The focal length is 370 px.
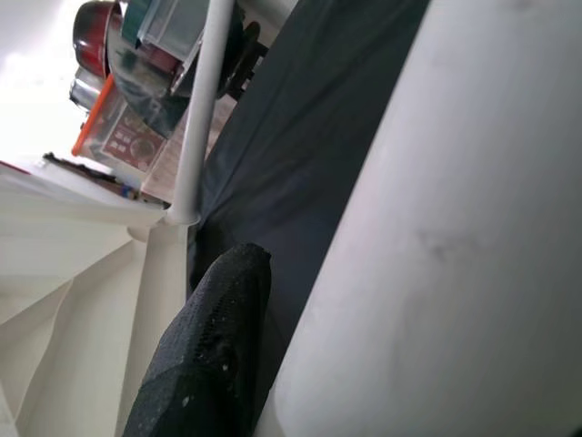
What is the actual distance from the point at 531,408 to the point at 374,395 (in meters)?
0.029

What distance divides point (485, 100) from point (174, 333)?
0.072 metres

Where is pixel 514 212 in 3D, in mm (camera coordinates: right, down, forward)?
(40, 0, 67)

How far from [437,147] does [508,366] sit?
0.043 m

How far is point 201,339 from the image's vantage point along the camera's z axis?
2.49 inches

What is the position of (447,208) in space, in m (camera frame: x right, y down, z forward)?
(0.030, -0.001, 0.070)

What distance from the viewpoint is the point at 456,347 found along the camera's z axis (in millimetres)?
69

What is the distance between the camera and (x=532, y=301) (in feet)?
0.221

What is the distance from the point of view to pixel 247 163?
1.532 feet

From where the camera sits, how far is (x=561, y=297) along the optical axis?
0.219 ft

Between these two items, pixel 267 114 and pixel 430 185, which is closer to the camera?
pixel 430 185

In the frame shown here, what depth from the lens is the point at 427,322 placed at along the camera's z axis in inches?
2.75

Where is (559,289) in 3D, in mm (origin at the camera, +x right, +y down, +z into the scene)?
(49, 14, 67)

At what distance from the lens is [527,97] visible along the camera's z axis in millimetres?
67

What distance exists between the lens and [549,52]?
67 mm

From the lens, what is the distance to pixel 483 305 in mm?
68

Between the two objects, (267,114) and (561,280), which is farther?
(267,114)

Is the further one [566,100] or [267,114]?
[267,114]

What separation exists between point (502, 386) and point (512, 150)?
44 mm

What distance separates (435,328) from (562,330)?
0.022m
